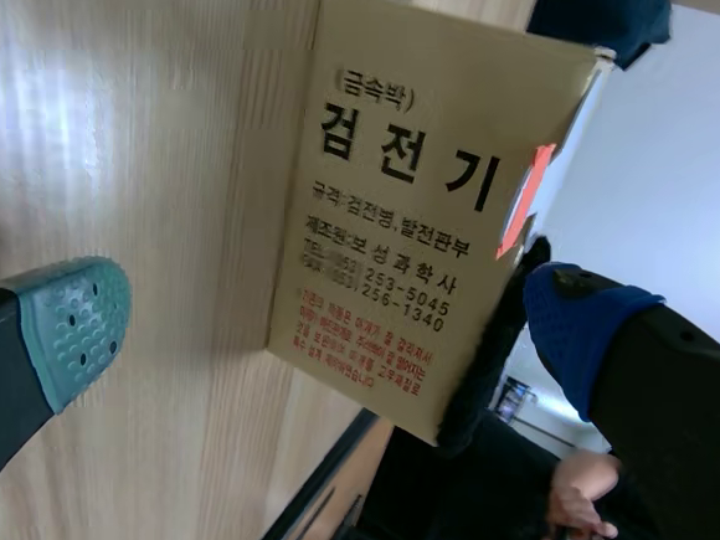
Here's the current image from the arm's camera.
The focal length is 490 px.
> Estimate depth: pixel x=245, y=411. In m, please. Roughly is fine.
Approx. 0.28 meters.
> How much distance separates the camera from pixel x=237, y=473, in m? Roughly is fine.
Approx. 0.31 meters.
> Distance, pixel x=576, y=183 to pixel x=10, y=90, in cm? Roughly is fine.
Approx. 179 centimeters.
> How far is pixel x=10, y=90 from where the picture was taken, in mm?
Approx. 107 millimeters.
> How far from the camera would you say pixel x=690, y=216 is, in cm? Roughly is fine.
Approx. 152 centimeters.
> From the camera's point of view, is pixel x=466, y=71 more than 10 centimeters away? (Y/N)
Y.
